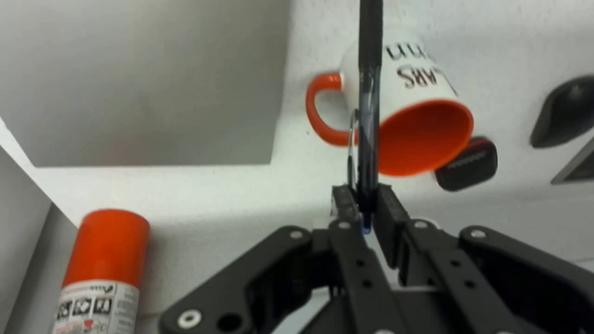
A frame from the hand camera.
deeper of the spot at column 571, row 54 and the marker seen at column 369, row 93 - The spot at column 571, row 54
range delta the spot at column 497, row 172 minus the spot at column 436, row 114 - 19.3cm
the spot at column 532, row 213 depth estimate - 53.3cm
